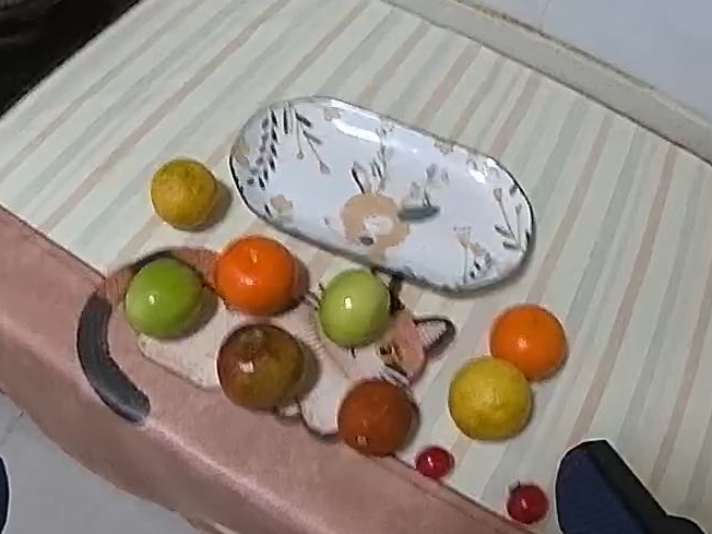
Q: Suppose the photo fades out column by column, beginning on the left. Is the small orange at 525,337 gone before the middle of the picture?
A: no
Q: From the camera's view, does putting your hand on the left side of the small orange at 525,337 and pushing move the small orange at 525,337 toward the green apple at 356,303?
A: no
